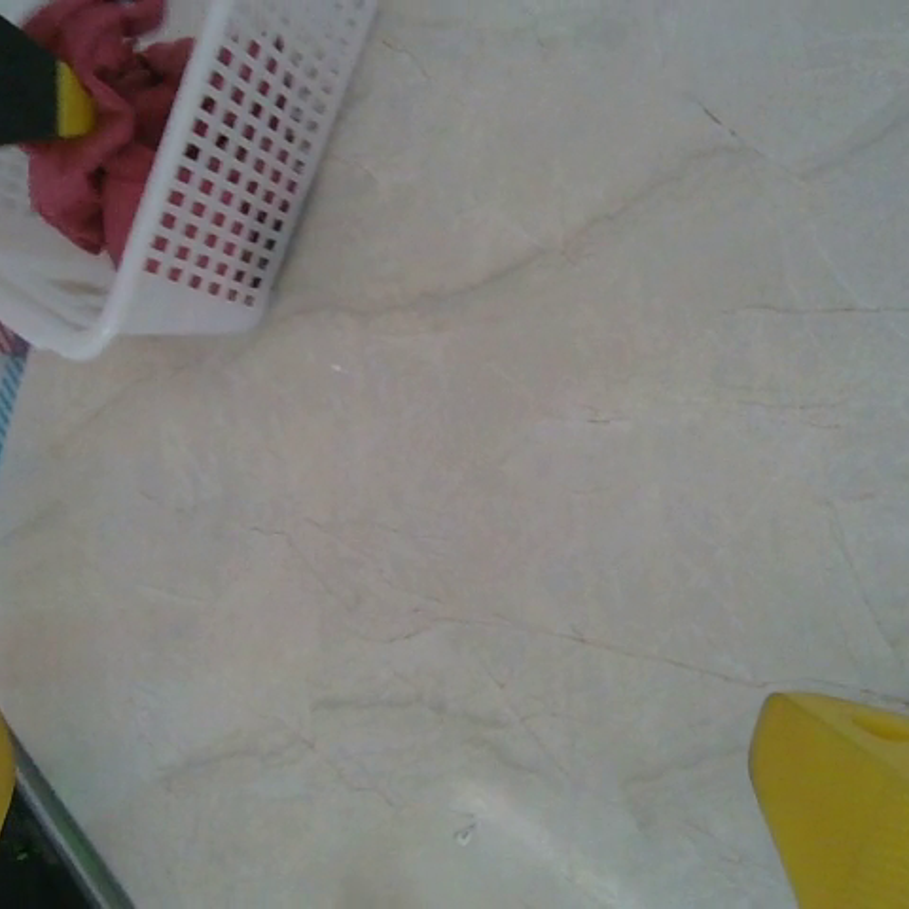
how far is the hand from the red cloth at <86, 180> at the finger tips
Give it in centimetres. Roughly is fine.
Approximately 40 cm.

